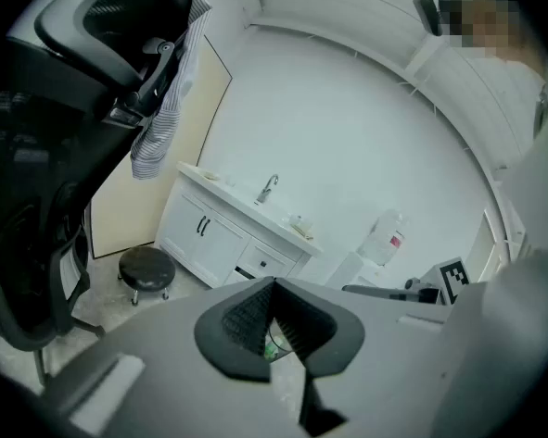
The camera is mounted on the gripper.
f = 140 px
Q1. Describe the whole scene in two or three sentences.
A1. This is a tilted, wide-angle view of a bright room with white walls, seen past the dark jaws of a gripper above a pale surface. A white cabinet with a tap stands against the far wall, with a stool and an office chair to the left and a large clear water bottle to the right. Part of a person, with the face blurred out, appears at the top right.

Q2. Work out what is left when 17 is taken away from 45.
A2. 28 is left

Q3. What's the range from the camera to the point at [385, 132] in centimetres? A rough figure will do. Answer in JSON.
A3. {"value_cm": 95}

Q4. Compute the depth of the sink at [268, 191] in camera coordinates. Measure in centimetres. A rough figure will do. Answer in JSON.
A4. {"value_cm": 107}

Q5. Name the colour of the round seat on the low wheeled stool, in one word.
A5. Black

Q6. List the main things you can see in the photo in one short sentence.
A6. There is a mesh office chair with striped fabric over it, a round stool, a white cabinet with a tap, a large clear water bottle and a dark gripper.

